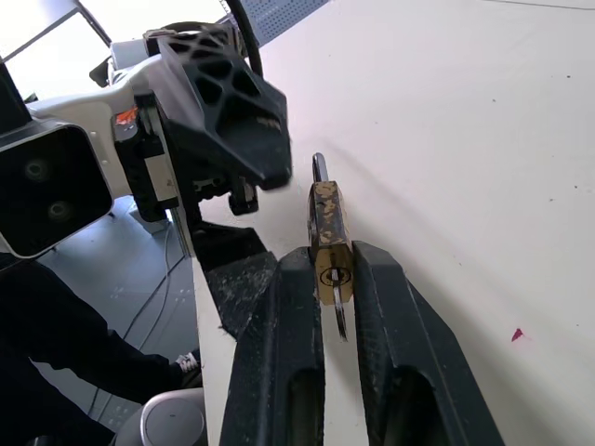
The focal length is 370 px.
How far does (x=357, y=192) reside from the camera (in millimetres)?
286

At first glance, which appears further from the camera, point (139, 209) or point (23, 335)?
point (23, 335)

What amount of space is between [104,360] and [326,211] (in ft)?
3.35

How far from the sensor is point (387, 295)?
7.0cm

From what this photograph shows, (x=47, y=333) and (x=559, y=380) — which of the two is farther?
(x=47, y=333)

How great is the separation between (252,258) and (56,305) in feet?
3.00

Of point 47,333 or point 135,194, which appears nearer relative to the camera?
point 135,194

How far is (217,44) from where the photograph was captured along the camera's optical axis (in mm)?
120

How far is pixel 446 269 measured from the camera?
0.678ft

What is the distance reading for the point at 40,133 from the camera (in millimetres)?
124

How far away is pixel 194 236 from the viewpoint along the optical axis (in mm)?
164

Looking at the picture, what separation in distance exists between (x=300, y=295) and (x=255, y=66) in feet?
0.40

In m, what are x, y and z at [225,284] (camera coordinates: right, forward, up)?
(-0.026, 0.138, -0.023)

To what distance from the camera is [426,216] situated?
0.784 feet

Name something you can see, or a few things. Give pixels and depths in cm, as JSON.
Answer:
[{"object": "brass padlock", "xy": [328, 242], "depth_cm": 9.1}]

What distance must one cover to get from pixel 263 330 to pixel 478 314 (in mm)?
154

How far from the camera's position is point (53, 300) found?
854mm

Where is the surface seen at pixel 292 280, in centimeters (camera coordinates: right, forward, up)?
(0.0, 7.8, -1.2)
